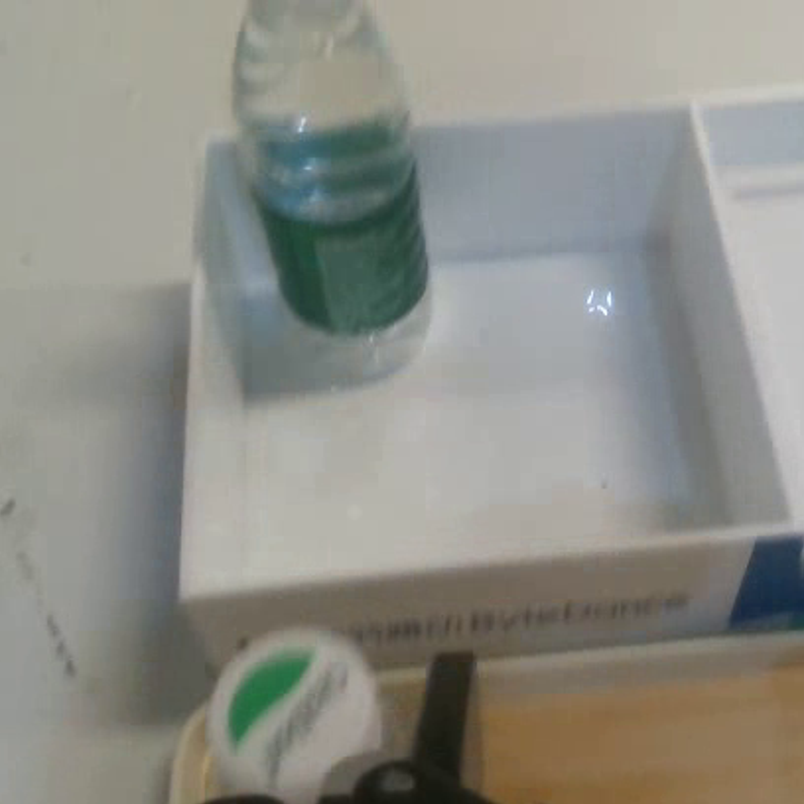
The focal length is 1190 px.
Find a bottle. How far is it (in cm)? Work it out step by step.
Position in the image: (316, 93)
Edge pixels: (254, 198), (414, 176)
Span in pixels = sqrt((414 - 254)^2 + (198 - 176)^2) = 162 px
Physical span ≈ 5.7 cm
Depth = focal length * physical span / span in pixels = 1190 * 5.7 / 162 = 41.9 cm
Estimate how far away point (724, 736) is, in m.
0.42
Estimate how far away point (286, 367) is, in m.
0.50
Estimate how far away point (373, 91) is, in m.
0.40
